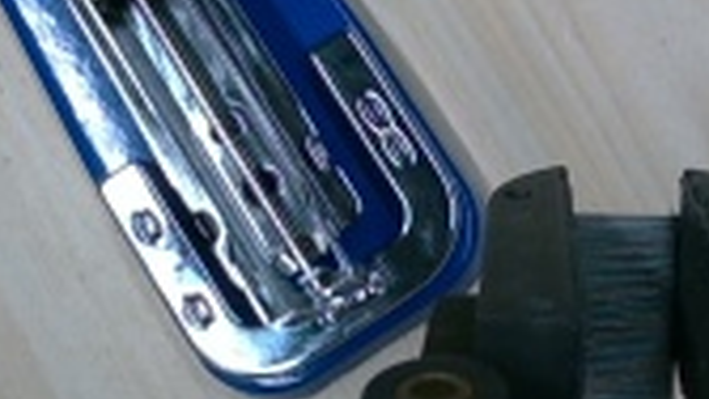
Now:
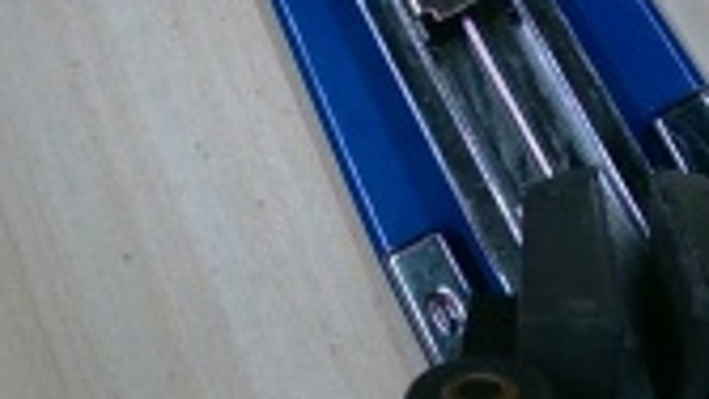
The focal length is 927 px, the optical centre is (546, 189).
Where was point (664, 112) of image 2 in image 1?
[318, 48]
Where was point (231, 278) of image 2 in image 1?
out of view
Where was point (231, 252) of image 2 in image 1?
out of view
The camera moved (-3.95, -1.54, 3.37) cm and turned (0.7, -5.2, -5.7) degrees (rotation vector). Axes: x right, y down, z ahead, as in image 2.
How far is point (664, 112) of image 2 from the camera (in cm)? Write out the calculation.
Same point in image 1: (318, 48)
Lens distortion: small
With the camera's turn undone = (318, 48) rotated by (-0.7, 5.2, 5.7) degrees = (420, 44)
Disparity in x = 420 - 664 = -244 px
Pixels from centre = 420 - 546 = -126 px
Depth = (focal length · move right - pixels from centre · move ahead) / disparity = (927 · (-3.95) - (-126) · 3.37) / (-244) = (-3661.65 - (-424.62)) / (-244) = -3237.03 / (-244) = 13.3 cm
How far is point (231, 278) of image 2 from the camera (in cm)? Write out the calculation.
Same point in image 1: out of view, so can't triangulate
Depth by eye ≈ 15.1 cm
